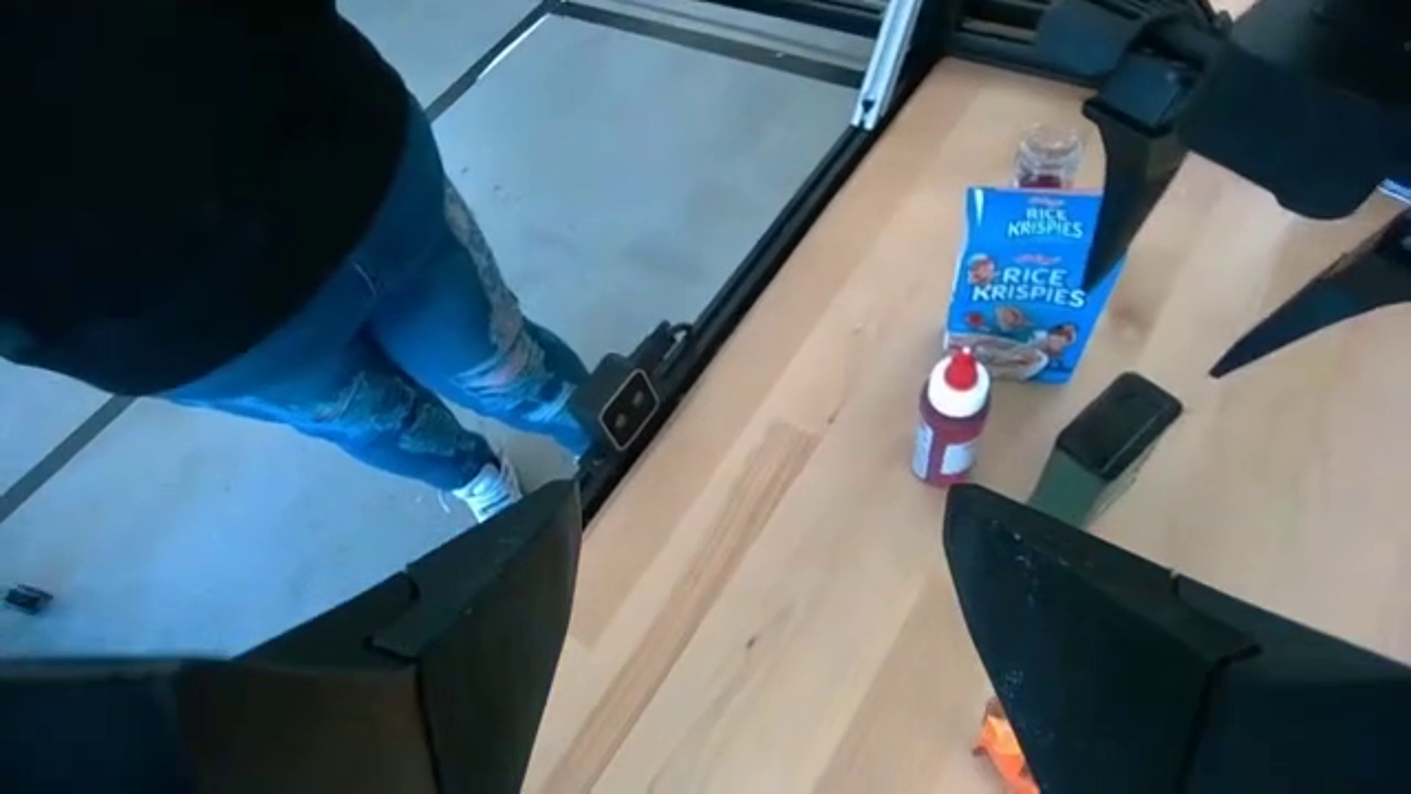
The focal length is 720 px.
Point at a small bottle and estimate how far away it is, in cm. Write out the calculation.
Position in the image: (957, 384)
Edge pixels: (922, 414), (984, 421)
Span in pixels = √((984 - 922)² + (421 - 414)²) = 62 px
Actual span ≈ 3.0 cm
Depth = focal length × actual span / span in pixels = 720 × 3.0 / 62 = 34.8 cm
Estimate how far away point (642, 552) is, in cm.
43.4
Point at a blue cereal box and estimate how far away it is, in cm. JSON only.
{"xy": [1026, 309], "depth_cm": 38.7}
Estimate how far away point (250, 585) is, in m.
1.444
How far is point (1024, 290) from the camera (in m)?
0.376
